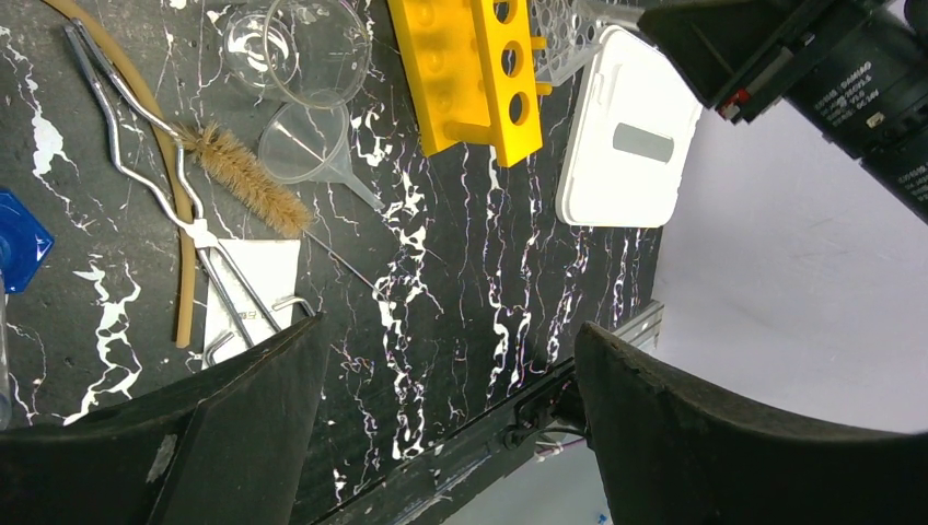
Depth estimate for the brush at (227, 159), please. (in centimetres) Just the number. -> 26.8
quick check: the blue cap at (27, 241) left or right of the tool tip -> left
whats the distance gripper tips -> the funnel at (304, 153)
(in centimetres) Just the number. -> 20.9
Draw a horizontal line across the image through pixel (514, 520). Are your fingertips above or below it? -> above
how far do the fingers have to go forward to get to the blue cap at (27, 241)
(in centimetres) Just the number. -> 7.3
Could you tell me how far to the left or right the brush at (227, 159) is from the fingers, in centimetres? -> 12.8 left
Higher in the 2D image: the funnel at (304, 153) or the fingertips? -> the funnel at (304, 153)
